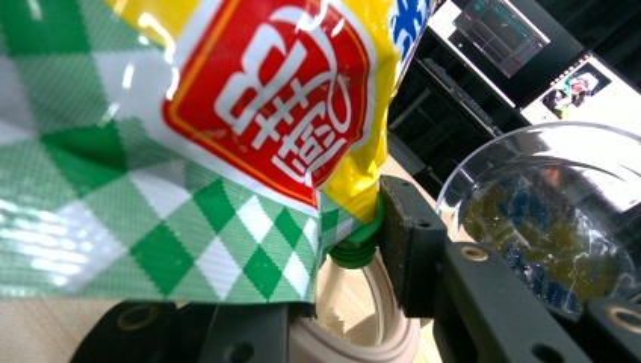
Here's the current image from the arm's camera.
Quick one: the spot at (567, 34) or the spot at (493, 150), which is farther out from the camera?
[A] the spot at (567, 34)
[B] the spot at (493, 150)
A
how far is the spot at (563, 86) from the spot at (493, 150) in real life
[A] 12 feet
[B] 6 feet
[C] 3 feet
B
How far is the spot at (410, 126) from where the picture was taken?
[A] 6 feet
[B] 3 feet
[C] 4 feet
A
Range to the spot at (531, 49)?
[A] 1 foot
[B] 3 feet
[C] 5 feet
C
